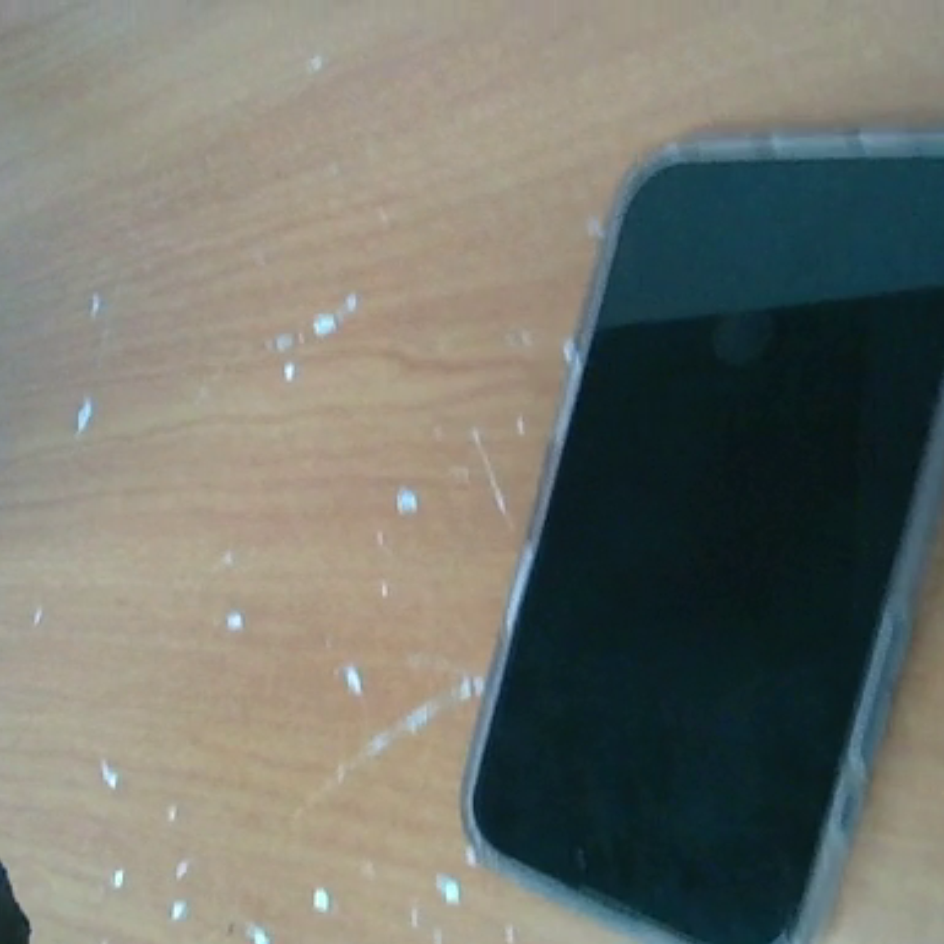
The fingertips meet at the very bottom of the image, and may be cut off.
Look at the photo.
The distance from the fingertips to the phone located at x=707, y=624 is 0.093 m.
